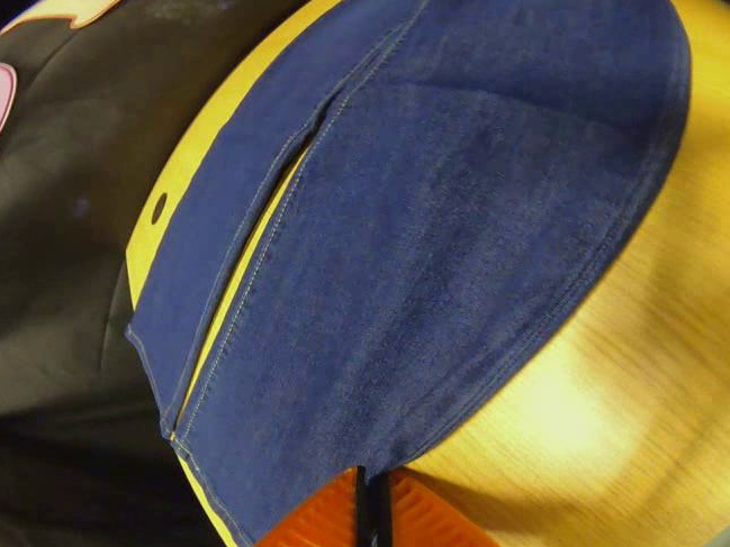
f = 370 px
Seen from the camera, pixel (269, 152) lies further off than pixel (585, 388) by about 18.4 centimetres.
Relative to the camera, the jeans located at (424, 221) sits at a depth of 15.3 centimetres.
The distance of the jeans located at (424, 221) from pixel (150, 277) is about 38.2 centimetres.
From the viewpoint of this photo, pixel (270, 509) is 16.1 centimetres away.
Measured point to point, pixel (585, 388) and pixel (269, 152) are 28.3 centimetres apart.
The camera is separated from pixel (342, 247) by 18.6 centimetres.
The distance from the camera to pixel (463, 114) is 15.5 centimetres.
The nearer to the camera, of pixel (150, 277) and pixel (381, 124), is pixel (381, 124).
